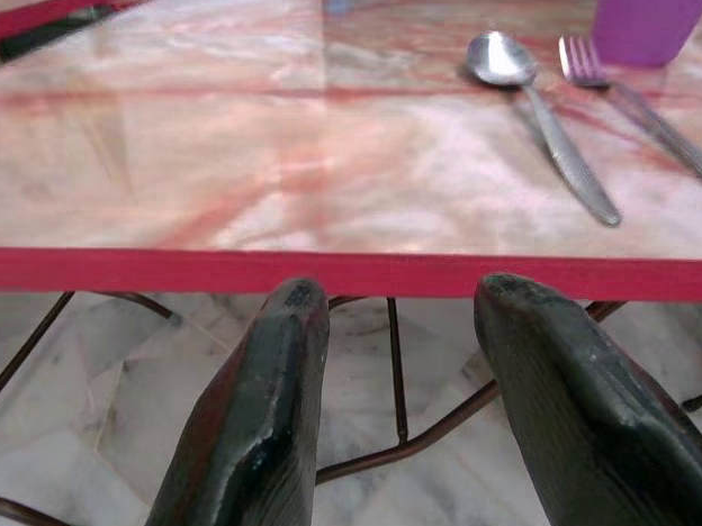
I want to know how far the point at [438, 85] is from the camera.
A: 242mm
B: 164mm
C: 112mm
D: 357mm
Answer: A: 242mm
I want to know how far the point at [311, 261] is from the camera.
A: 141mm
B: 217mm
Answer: A: 141mm
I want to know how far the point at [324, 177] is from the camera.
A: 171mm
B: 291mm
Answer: A: 171mm
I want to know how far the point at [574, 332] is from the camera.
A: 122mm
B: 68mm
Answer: B: 68mm
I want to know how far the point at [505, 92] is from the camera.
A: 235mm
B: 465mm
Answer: A: 235mm
